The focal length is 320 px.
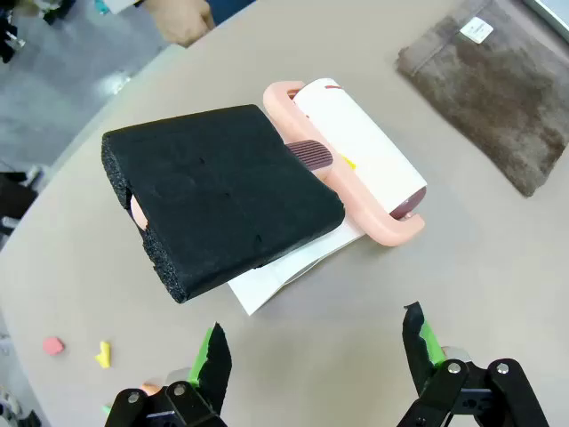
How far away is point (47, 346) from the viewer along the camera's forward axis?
27.5 centimetres

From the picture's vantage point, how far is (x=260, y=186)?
0.13 m

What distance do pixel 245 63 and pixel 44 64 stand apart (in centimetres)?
177.0

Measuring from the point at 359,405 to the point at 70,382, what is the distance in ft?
0.97

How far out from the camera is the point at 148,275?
0.26 meters

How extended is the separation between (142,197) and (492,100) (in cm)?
27.2

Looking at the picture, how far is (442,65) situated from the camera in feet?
0.77

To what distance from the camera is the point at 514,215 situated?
8.49 inches

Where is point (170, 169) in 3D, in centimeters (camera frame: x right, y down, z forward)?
(-4.5, -1.9, 12.0)

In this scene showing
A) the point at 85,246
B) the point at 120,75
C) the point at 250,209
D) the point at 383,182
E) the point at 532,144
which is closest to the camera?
the point at 250,209

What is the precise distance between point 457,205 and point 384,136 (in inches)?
3.47

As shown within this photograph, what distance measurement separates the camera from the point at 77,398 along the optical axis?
0.26 meters

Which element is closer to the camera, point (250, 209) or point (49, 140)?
point (250, 209)

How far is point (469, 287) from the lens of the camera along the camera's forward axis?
0.21 metres

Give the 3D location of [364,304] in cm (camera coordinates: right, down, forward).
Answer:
(5.9, 6.3, 22.8)

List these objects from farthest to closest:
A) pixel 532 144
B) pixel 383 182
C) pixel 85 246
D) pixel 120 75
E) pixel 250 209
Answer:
pixel 120 75 → pixel 85 246 → pixel 532 144 → pixel 383 182 → pixel 250 209

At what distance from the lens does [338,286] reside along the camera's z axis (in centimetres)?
23.4

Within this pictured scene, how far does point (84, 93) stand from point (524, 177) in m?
1.59

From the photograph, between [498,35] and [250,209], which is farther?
[498,35]

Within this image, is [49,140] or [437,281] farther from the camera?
[49,140]

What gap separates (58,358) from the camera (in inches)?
10.67

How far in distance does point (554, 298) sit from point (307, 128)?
9.57 inches

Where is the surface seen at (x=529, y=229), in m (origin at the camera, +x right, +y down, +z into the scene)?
(0.199, 0.009, 0.211)
